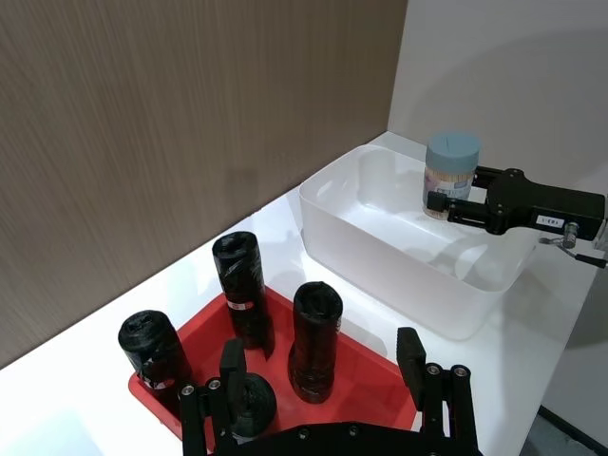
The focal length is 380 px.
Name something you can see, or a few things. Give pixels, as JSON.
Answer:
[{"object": "white box", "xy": [380, 238]}]

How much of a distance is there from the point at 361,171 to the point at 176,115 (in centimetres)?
31.9

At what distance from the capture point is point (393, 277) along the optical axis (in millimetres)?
472

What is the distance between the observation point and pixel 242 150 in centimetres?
57.8

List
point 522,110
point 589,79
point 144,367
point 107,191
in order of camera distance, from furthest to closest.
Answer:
point 522,110
point 589,79
point 107,191
point 144,367

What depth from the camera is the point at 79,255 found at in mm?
446

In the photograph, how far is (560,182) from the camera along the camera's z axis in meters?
0.702

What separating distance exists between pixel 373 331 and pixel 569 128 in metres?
0.509

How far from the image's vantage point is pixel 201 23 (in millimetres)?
439

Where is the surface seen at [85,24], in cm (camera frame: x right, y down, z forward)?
(-21.0, -19.0, 35.5)

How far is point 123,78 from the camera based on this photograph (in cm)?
40.1

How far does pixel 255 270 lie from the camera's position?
38.5cm

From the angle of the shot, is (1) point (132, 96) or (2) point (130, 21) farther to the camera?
(1) point (132, 96)

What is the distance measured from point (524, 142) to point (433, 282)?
447mm

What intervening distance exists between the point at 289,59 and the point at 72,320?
1.549ft

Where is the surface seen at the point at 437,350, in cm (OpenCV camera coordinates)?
(16.6, 16.0, 46.9)

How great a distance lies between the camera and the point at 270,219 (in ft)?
2.151
